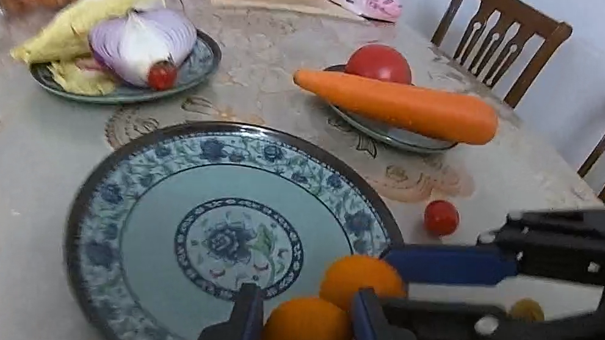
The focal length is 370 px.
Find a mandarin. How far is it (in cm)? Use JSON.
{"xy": [355, 272], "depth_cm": 14.1}
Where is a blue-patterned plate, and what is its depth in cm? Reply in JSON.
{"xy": [192, 211], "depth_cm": 19.9}
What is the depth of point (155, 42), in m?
0.248
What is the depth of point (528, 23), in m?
0.877
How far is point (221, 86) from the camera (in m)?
0.312
